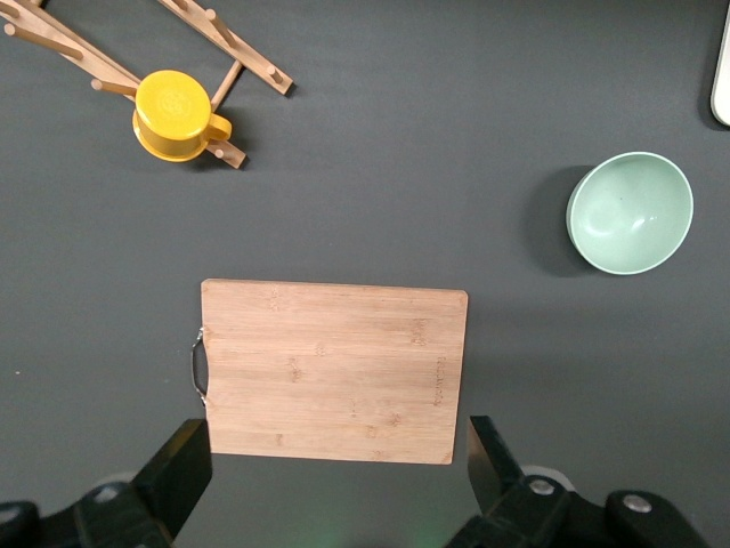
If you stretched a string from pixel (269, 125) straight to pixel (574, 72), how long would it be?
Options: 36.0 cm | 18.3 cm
36.0 cm
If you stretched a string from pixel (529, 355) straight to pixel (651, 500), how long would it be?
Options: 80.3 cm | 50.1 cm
50.1 cm
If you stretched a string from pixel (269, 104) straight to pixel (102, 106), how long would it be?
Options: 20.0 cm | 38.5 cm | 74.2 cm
20.0 cm
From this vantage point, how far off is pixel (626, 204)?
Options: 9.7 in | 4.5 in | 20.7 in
20.7 in
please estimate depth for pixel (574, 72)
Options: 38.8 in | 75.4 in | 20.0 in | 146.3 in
20.0 in
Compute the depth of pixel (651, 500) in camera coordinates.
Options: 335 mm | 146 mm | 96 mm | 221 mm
96 mm
